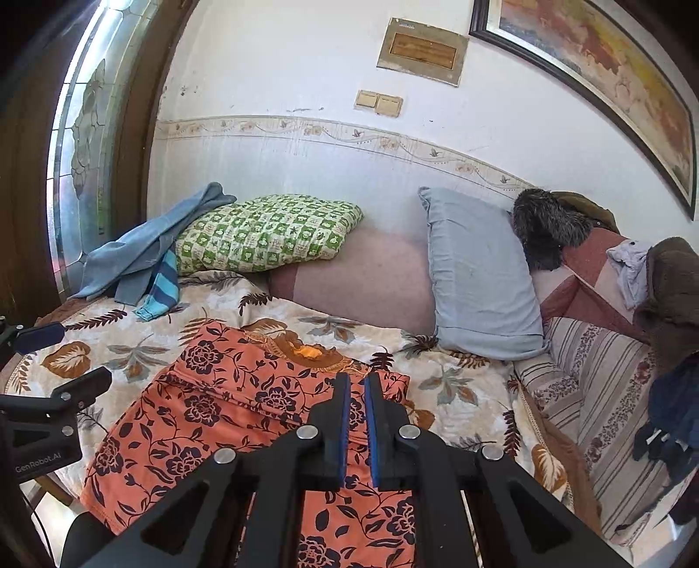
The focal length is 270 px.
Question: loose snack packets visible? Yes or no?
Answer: No

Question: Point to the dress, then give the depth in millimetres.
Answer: (210, 415), 366 mm

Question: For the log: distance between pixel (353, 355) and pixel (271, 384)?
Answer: 217 mm

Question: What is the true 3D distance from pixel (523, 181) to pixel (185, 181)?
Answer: 1501 mm

